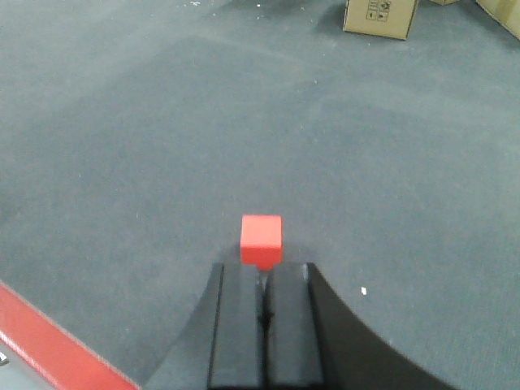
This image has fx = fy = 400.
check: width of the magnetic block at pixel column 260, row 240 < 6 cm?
Yes.

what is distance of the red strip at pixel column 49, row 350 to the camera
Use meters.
0.309 m.

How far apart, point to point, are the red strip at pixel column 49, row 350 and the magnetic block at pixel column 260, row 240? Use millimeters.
183 mm.

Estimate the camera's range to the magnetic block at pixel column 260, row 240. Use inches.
13.7 in.

